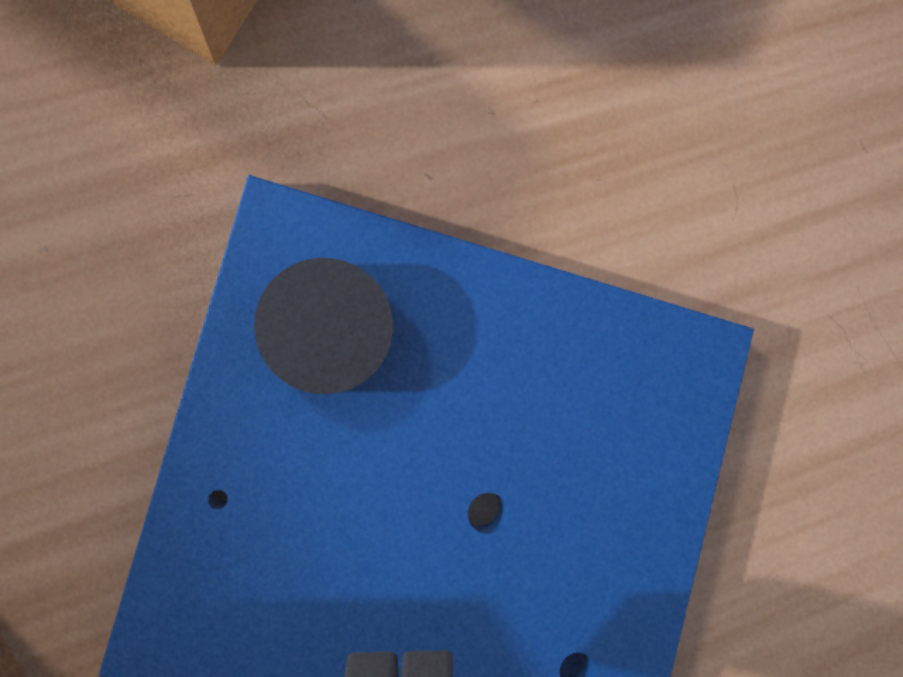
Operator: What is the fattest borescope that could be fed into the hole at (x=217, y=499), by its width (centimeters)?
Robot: 0.4
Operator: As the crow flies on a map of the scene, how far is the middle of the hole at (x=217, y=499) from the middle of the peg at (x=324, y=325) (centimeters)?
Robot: 4.5
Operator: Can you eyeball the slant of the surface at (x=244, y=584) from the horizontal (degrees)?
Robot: 0
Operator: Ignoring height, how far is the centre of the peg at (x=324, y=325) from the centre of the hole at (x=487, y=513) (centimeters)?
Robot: 5.7
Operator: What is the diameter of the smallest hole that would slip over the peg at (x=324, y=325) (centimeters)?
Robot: 2.9
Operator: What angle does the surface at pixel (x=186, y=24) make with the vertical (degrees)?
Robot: 0
